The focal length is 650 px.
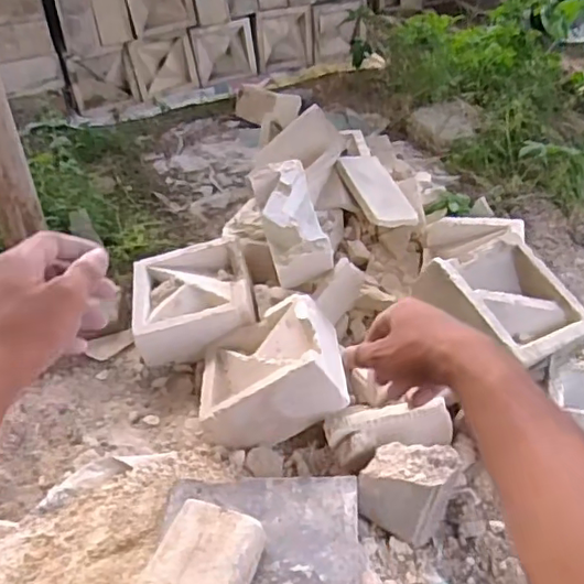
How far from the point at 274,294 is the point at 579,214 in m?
0.688

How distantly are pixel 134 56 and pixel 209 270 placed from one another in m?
1.183

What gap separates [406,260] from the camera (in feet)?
4.182

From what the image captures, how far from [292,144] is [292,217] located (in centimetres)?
29.7

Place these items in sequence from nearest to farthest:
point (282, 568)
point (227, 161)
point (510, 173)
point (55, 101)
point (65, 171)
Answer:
point (282, 568) → point (65, 171) → point (510, 173) → point (227, 161) → point (55, 101)

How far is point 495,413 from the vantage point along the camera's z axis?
0.386 metres

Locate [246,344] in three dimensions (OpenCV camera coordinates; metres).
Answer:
(-0.077, 0.088, 1.098)

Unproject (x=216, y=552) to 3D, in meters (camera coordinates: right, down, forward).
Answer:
(-0.083, 0.288, 0.718)

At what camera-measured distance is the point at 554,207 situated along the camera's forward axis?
1.376 metres

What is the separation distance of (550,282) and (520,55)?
3.502 feet

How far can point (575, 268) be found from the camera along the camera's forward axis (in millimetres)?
1225

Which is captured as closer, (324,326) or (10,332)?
(10,332)

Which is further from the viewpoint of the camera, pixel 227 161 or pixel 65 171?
pixel 227 161

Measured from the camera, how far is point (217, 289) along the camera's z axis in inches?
43.66

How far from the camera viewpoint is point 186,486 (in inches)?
33.78

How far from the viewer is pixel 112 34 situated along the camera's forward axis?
2011 mm

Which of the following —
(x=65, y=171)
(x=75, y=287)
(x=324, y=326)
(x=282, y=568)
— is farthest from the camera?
(x=65, y=171)

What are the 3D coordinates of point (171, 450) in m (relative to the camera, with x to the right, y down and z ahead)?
(-0.180, 0.236, 0.971)

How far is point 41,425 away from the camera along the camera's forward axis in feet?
3.431

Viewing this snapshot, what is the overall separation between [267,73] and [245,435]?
160.4 cm

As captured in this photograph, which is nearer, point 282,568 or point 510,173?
point 282,568

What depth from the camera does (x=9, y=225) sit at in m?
1.253

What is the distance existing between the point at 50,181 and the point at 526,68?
1.312 metres
